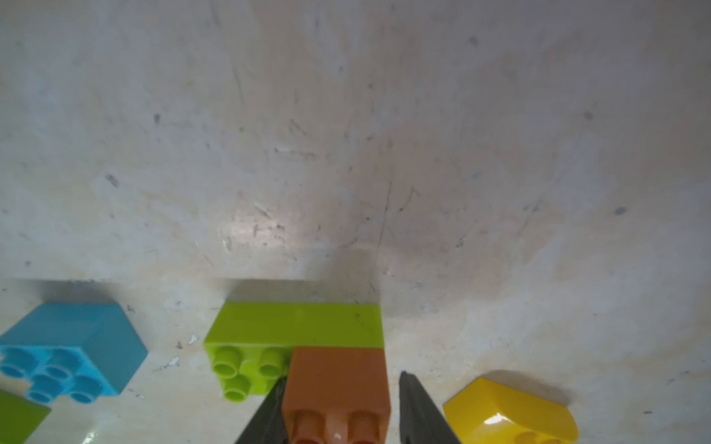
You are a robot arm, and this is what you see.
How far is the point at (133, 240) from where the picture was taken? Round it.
about 4 in
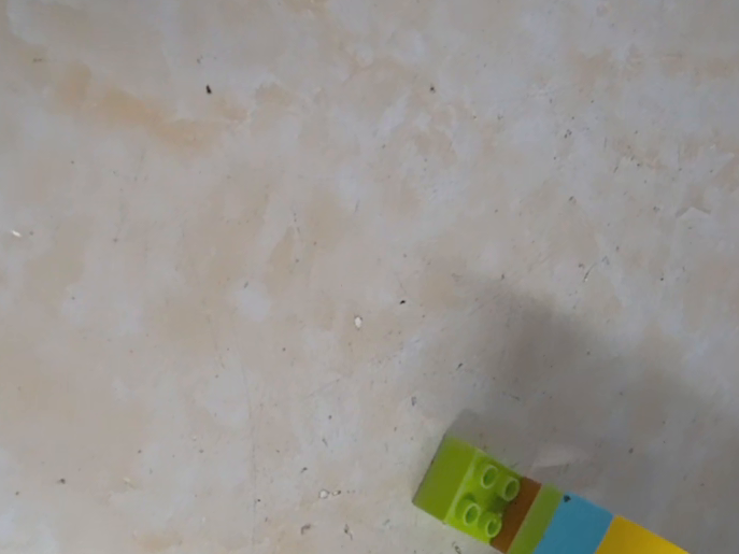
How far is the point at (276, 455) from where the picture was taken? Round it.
about 10 in
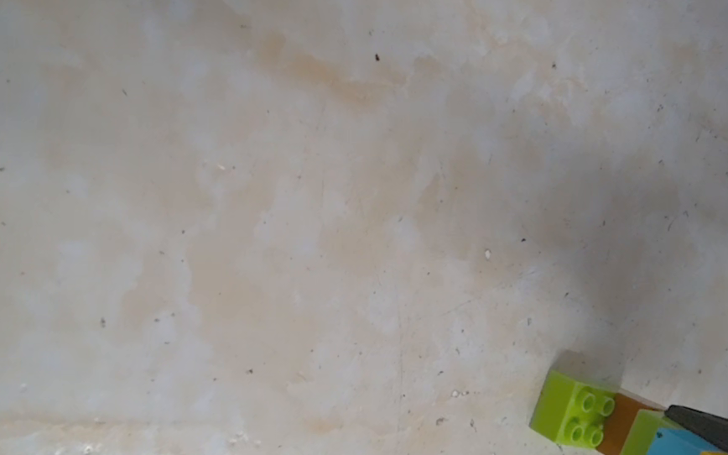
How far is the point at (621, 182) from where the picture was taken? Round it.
about 12 in
